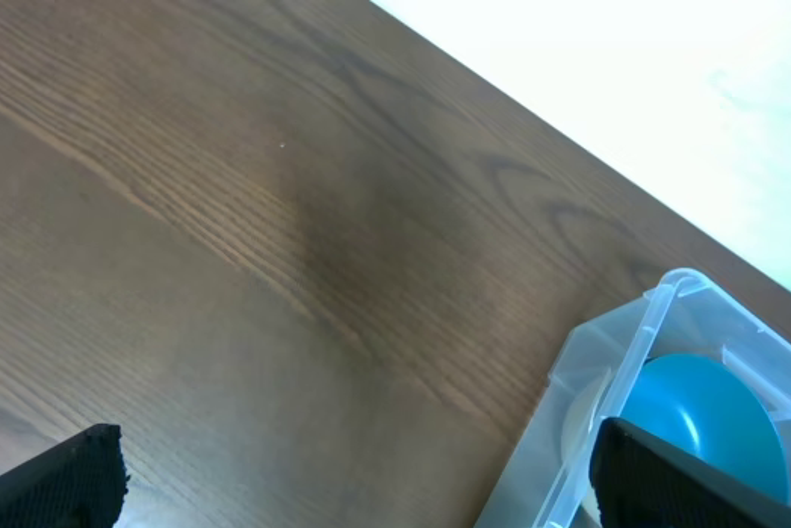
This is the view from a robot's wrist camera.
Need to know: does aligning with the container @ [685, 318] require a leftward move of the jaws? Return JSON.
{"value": false}

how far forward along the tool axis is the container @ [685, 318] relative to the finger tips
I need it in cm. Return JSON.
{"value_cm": 27.8}

